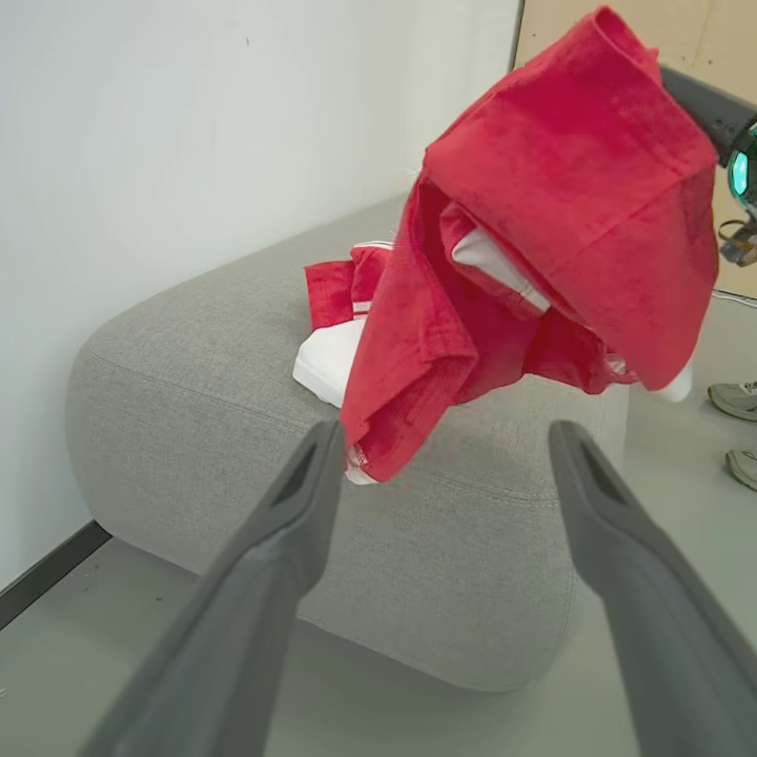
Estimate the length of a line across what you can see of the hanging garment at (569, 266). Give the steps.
True size ≈ 14.3 cm
Edge pixels: (400, 224), (709, 301)
Size in pixels = √((709 − 400)² + (301 − 224)²) = 318 px
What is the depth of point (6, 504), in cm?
52.4
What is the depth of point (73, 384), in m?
0.493
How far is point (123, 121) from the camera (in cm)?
51.1
